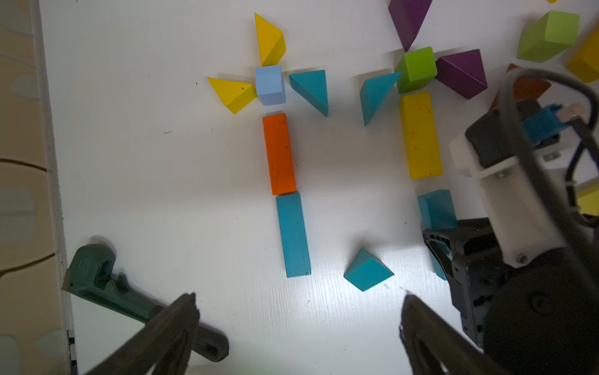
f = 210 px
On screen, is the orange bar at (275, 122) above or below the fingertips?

above

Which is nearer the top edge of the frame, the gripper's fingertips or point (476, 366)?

the gripper's fingertips

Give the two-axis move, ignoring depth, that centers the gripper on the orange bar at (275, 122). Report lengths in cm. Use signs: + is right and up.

(-2.8, 3.9)

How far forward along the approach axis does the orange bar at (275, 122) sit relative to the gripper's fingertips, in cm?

19.3

